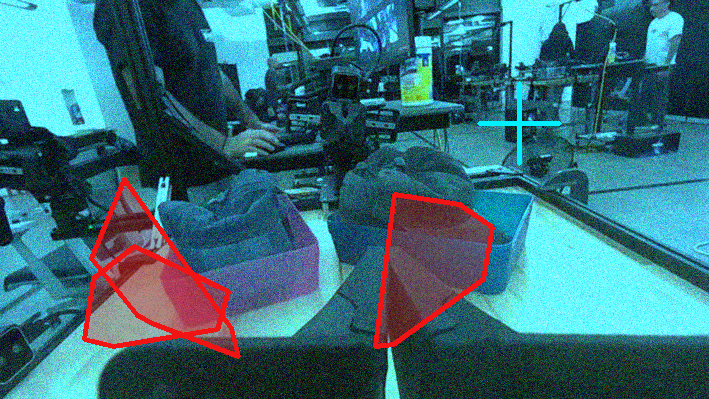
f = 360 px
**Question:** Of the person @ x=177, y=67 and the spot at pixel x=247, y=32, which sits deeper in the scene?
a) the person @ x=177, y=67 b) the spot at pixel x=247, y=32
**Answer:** b

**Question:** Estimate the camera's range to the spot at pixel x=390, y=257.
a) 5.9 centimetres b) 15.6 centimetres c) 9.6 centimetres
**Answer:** c

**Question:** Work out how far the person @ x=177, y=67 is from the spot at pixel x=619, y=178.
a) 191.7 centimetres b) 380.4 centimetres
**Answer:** b

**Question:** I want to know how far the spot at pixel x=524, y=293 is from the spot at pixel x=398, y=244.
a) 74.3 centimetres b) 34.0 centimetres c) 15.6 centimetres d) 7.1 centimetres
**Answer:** c

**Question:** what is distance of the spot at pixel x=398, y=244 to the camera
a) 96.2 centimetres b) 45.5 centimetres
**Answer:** b

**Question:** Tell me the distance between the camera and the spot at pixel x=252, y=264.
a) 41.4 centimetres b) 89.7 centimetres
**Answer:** a

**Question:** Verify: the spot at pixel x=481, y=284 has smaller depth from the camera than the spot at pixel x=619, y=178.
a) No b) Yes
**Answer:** b

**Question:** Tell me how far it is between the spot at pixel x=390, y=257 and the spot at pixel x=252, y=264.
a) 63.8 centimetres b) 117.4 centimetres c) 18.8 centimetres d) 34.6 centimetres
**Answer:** d

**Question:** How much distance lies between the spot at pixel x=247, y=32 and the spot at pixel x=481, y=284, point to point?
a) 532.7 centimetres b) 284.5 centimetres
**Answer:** a

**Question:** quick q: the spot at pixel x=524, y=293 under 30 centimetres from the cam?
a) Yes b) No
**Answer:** b

